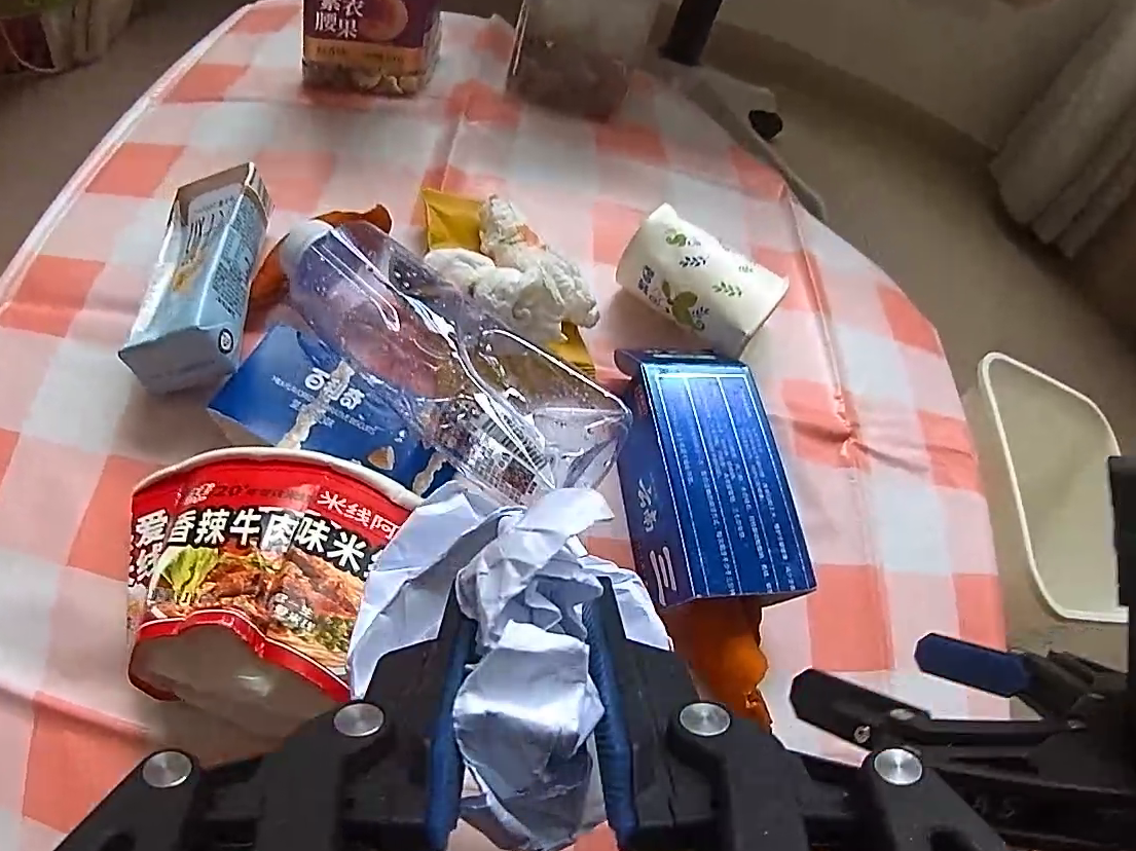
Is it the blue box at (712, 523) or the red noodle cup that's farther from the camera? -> blue box
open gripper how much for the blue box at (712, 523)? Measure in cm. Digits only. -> 7.2
